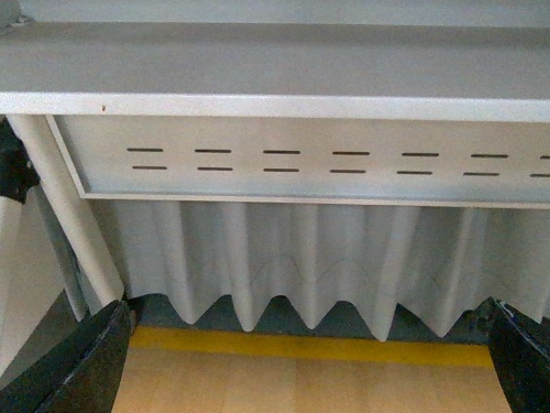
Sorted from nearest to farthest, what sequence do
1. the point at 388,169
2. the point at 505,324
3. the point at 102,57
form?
the point at 505,324, the point at 102,57, the point at 388,169

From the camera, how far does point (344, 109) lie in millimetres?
363

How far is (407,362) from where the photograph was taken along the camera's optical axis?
2.496ft

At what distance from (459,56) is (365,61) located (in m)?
0.102

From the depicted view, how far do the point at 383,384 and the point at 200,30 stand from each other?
60.7cm

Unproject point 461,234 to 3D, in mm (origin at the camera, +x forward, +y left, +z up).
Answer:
(686, -288, -43)

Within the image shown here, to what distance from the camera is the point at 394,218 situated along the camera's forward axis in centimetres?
68.3

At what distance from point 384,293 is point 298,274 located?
147 mm

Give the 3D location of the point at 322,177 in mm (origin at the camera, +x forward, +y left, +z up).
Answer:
(577, -62, 37)

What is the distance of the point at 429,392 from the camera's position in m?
0.718

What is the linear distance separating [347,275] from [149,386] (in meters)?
0.383

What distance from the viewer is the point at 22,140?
487 mm

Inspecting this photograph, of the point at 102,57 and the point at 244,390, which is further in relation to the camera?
the point at 244,390

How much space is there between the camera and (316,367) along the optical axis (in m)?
0.751

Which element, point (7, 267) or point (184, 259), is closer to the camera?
point (7, 267)

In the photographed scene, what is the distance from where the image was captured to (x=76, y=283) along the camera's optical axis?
714mm

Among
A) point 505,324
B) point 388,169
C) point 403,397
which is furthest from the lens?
point 403,397

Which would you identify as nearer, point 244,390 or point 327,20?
point 327,20

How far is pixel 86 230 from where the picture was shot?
1.958 ft

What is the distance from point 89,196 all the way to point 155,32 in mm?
223

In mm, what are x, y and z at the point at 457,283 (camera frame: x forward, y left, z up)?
(718, -295, -125)

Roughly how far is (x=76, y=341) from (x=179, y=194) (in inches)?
20.22

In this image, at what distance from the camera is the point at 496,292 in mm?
741
